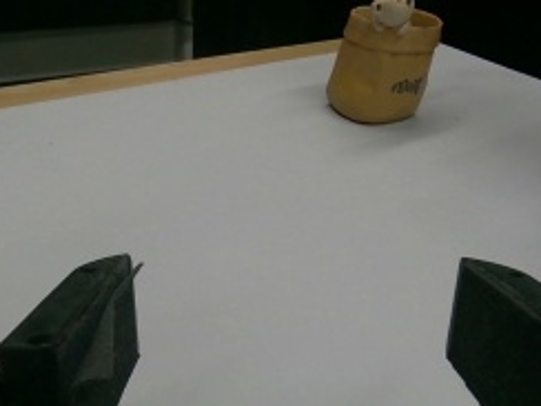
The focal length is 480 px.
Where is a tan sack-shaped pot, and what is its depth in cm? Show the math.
Position in the image: (378, 80)
Opposite edges: (340, 51), (427, 77)
Span in the image = sqrt((427 - 340)^2 + (77 - 51)^2) = 91 px
Physical span ≈ 7.6 cm
Depth = focal length * physical span / span in the image = 480 * 7.6 / 91 = 40.1 cm
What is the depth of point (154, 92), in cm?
43.5
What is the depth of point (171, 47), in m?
1.783
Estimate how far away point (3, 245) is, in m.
0.256
